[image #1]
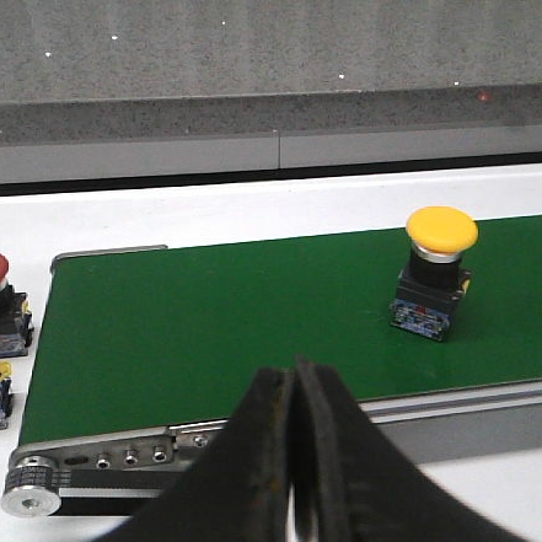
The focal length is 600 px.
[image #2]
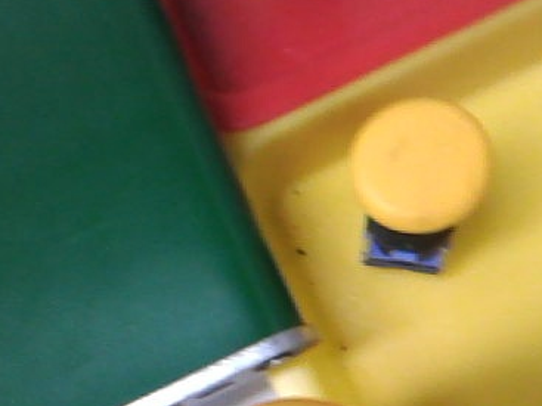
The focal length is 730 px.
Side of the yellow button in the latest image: right.
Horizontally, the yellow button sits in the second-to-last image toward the right.
